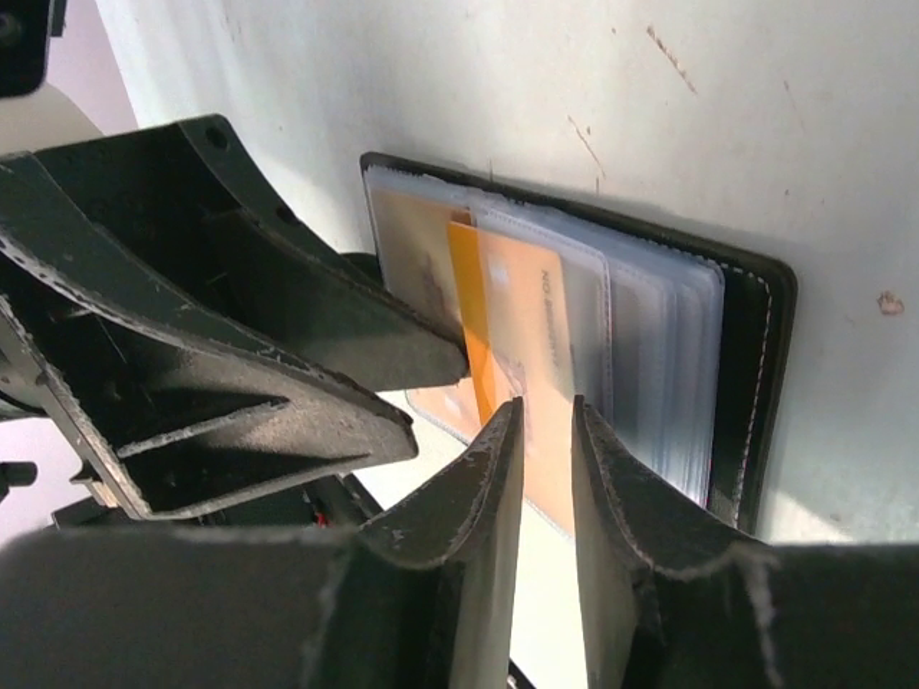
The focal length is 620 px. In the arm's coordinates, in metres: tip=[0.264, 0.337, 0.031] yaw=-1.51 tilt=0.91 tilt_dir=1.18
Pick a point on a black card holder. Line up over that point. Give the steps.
Black card holder: pixel (761, 283)
Where the gripper would land: (607, 383)
Gap right in the picture ≈ 0.040 m
Gap up in the picture ≈ 0.045 m
Picture right, in the arm's axes = (cos(yaw), sin(yaw)) = (cos(-1.51), sin(-1.51)) = (0.061, -0.998)
Picture up, in the arm's axes = (-sin(yaw), cos(yaw)) = (0.998, 0.061)
Move = gap right × picture right + gap up × picture up = 0.040 × (0.061, -0.998) + 0.045 × (0.998, 0.061) = (0.047, -0.037) m
Goal = tip + move = (0.264, 0.337) + (0.047, -0.037) = (0.311, 0.300) m
Distance to move = √(0.047² + (-0.037)²) = 0.060 m
Already lined up (within 0.02 m)? 0.060 ≥ 0.02, so no
